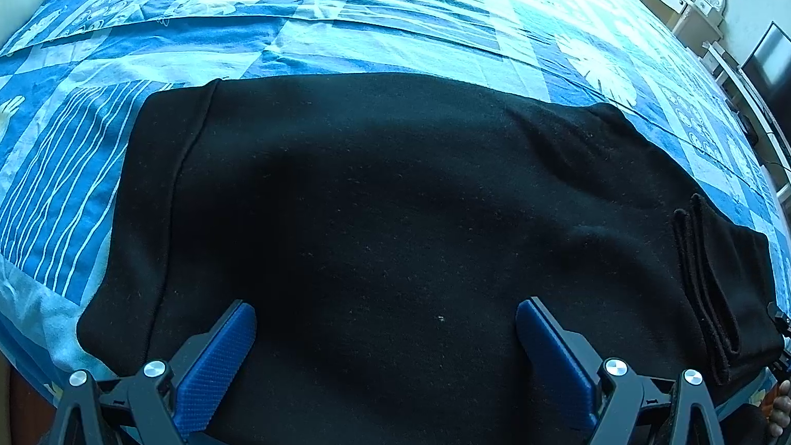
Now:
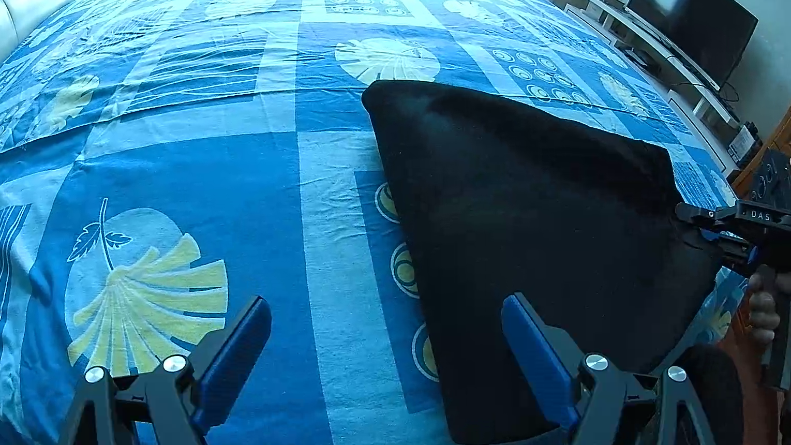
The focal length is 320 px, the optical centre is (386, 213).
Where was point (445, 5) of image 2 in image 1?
[615, 25]
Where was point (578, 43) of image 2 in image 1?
[710, 99]
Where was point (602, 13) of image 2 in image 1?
[717, 67]
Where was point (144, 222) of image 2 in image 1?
hidden
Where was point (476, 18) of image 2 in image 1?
[641, 48]
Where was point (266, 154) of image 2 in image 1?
hidden
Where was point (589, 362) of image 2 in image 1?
on the gripper
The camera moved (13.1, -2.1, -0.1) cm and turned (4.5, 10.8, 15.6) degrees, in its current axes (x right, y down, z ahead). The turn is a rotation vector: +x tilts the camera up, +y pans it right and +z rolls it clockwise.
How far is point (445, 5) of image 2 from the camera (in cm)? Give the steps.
Match in image 1: (615, 25)
Lens distortion: too large to triangulate
Depth ≈ 50.6 cm
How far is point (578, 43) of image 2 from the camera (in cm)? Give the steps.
Match in image 1: (710, 99)
Lens distortion: too large to triangulate
Depth ≈ 56.5 cm
